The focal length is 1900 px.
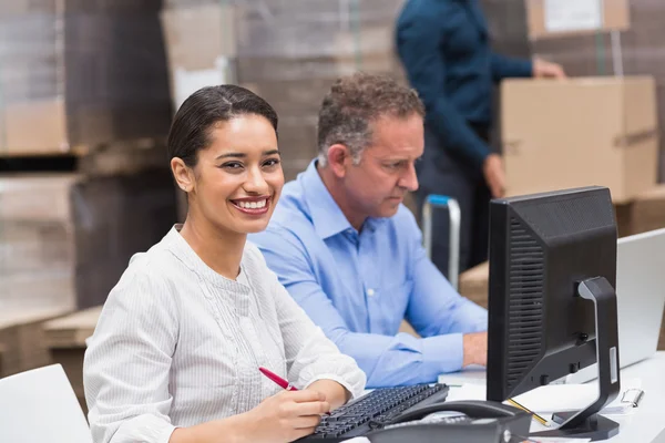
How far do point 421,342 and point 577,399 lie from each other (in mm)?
592

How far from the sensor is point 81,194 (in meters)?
7.35

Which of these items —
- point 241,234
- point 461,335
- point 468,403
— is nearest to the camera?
point 468,403

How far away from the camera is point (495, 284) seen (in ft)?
9.89

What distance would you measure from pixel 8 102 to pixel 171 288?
4.06 metres

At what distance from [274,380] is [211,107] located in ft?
1.65

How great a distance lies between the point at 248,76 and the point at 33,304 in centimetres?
124

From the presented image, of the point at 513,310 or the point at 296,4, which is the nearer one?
the point at 513,310

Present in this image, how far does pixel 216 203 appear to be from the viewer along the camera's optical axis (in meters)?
3.40

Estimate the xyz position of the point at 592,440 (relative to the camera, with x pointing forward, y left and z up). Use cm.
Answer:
(329, -45, -38)

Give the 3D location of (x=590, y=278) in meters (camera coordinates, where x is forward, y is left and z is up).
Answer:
(3.29, -0.45, -0.10)

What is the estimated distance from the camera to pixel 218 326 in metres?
3.36

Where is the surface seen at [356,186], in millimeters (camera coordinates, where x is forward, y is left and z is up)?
(4776, -60, 88)

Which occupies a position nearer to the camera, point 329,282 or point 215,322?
point 215,322

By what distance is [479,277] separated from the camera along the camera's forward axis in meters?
6.17

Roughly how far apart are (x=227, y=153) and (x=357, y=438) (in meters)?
0.58

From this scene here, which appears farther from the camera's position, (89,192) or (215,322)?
(89,192)

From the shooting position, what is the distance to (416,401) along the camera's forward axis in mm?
3508

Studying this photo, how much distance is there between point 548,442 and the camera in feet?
10.6

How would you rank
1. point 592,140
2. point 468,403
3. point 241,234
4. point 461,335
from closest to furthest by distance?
point 468,403
point 241,234
point 461,335
point 592,140

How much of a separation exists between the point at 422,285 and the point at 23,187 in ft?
8.53

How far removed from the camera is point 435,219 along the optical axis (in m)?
7.18

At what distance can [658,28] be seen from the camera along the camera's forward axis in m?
7.15
